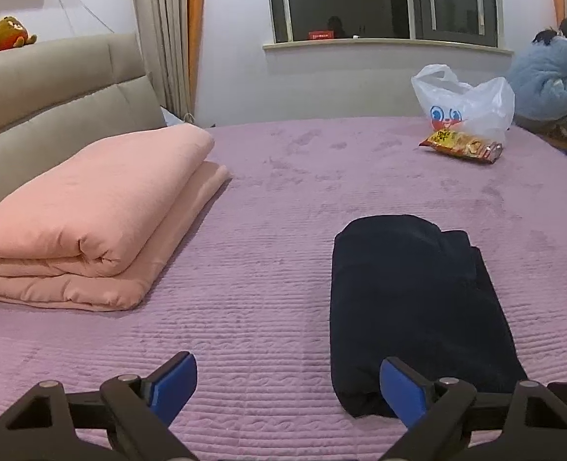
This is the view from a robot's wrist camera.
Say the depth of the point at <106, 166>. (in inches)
30.9 inches from the camera.

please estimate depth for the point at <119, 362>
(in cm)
About 48.3 centimeters.

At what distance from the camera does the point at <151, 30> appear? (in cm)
Its depth is about 200.9 centimeters.

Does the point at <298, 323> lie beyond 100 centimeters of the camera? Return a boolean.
False

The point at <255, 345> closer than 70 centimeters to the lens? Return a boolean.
True

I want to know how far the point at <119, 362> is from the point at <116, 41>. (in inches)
Close to 64.4 inches.

